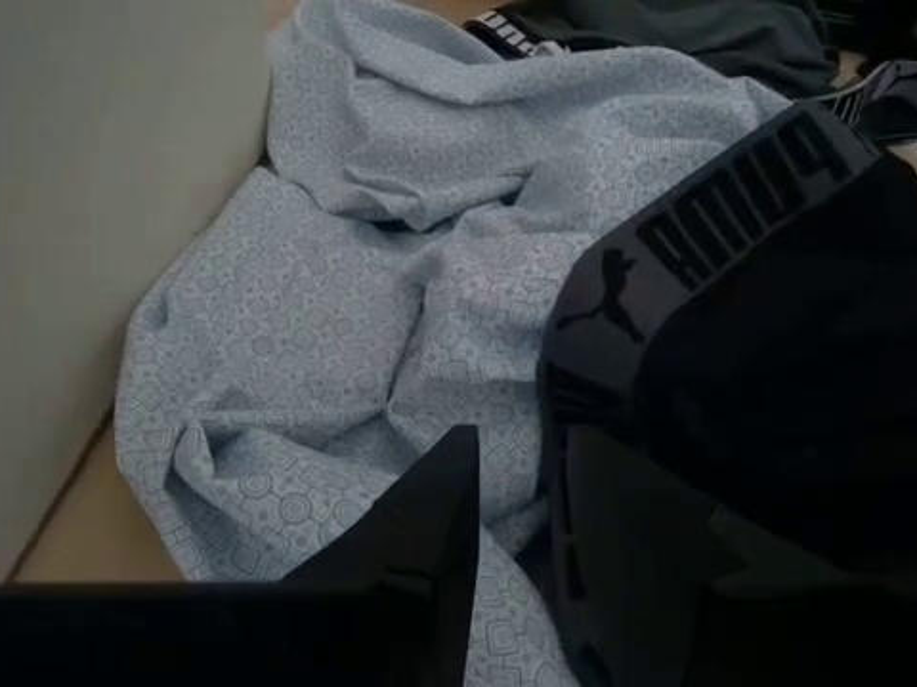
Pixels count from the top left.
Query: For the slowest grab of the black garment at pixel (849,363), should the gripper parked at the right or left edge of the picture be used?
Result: left
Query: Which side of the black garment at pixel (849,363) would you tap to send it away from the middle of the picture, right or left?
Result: left
